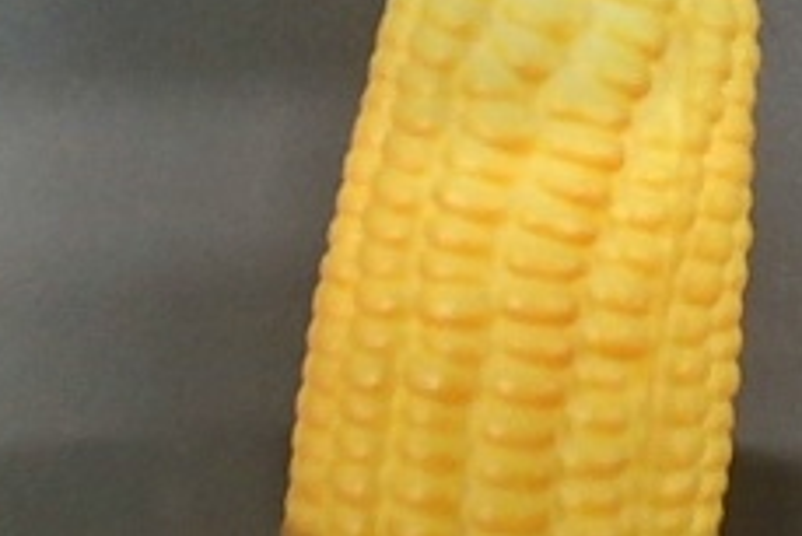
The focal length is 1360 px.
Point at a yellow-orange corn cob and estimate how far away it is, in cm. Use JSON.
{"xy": [513, 450], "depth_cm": 12.9}
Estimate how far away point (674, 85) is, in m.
0.129
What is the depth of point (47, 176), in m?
0.166
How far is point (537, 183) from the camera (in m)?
0.128
